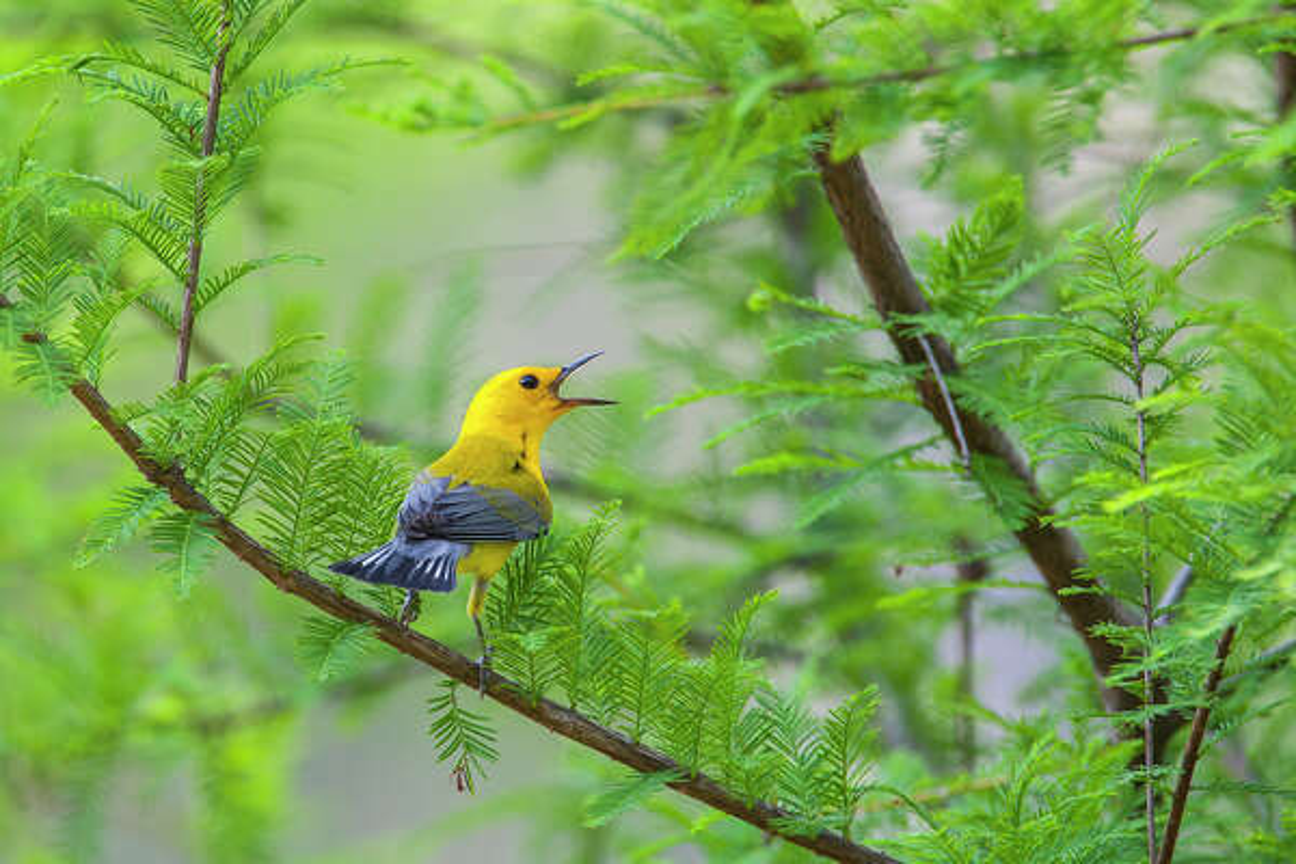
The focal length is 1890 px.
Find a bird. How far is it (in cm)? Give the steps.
Pixel: (476, 495)
Edges: (402, 625), (592, 353)
Size in pixels = √((592 − 402)² + (625 − 353)²) = 332 px
Real size ≈ 11.5 cm
Distance = focal length × real size ÷ size in pixels = 1890 × 11.5 ÷ 332 = 65.5 cm
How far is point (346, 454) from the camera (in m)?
0.561
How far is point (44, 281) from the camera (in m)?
0.525
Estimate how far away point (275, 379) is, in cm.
54.3
